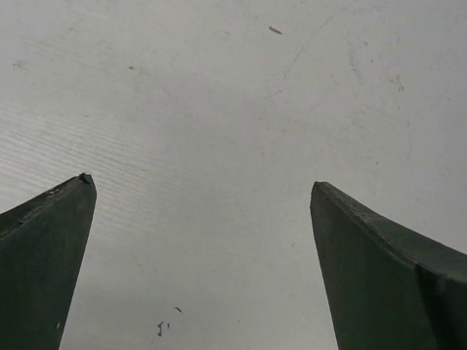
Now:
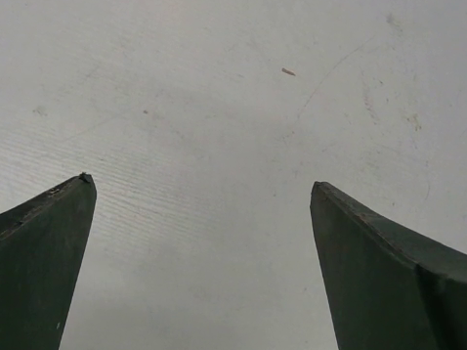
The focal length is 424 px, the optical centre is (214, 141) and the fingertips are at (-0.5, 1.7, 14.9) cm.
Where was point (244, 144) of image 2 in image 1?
[232, 102]
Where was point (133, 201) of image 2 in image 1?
[120, 159]
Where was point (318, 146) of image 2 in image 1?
[305, 105]
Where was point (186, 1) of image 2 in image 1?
out of view
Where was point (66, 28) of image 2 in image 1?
out of view
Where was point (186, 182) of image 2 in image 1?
[173, 139]
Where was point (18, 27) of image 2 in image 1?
out of view
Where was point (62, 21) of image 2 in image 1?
out of view
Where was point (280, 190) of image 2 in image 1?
[267, 149]
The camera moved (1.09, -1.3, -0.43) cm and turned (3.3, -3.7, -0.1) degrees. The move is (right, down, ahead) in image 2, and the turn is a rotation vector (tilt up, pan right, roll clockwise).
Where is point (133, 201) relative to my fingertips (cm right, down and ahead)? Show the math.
Match in image 1: (120, 159)
Lens distortion: small
Without the rotation = (120, 159) rotated by (-3.3, 3.7, 0.1) degrees = (148, 183)
Disparity in y = 183 - 201 = -18 px
Pixels from centre = 183 - 141 = 42 px
Depth = (focal length × move down - pixels from centre × move ahead) / disparity = (424 × (-1.3) - 42 × (-0.43)) / (-18) = (-551.2 - (-18.06)) / (-18) = -533.14 / (-18) = 29.6 cm
Right of the camera = (x - centre x) × depth / focal length = (133 - 214) × 29.6 / 424 = -5.7 cm
Down from the camera = (y - centre y) × depth / focal length = (201 - 141) × 29.6 / 424 = 4.2 cm
From the fingertips = (right, down, depth) - fingertips = (-5.7, 4.2, 29.6) - (-0.5, 1.7, 14.9) = (-5.2, 2.5, 14.7) cm
Between the fingers? no
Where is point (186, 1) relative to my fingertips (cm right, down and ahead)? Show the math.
Match in image 1: out of view, so can't triangulate
Depth ≈ 34.1 cm
Right of the camera = (x - centre x) × depth / focal length = (186 - 214) × 34.1 / 424 = -2.3 cm
Down from the camera = (y - centre y) × depth / focal length = (1 - 141) × 34.1 / 424 = -11.3 cm
From the fingertips = (right, down, depth) - fingertips = (-2.3, -11.3, 34.1) - (-0.5, 1.7, 14.9) = (-1.8, -13.0, 19.2) cm
Between the fingers? no
